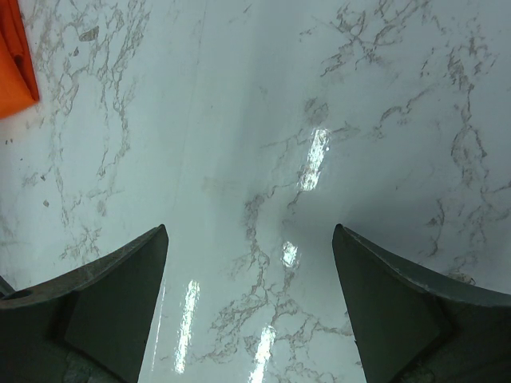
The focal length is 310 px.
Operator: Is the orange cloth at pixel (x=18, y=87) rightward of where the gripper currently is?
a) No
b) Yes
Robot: a
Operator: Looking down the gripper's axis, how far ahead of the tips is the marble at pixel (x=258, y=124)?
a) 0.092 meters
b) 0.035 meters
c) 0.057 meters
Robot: c
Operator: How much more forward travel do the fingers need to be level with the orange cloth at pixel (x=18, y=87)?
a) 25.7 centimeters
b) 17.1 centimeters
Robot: b
